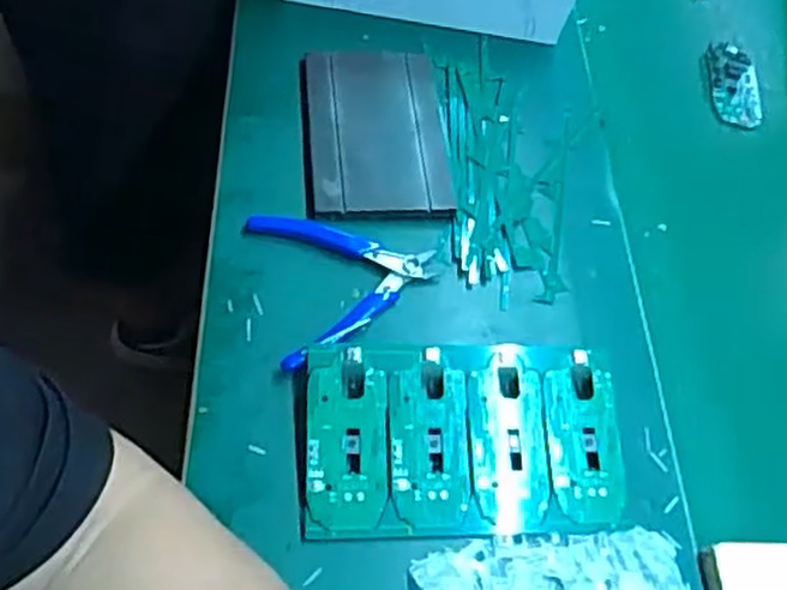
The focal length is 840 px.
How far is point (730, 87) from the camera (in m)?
0.741
